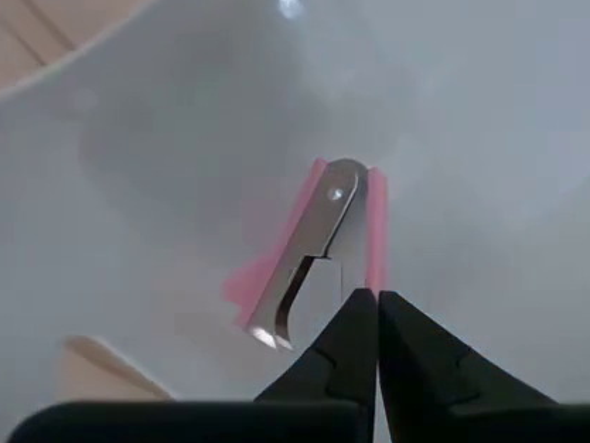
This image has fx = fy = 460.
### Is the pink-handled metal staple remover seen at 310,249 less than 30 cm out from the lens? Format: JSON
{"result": true}

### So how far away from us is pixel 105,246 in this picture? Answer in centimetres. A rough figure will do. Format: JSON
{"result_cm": 15}

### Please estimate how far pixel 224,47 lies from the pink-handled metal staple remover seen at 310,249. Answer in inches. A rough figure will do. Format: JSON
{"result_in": 3}

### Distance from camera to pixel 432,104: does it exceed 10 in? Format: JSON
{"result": false}

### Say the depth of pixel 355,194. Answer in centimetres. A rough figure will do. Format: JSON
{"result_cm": 16}

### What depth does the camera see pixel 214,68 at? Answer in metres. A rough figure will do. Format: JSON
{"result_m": 0.14}

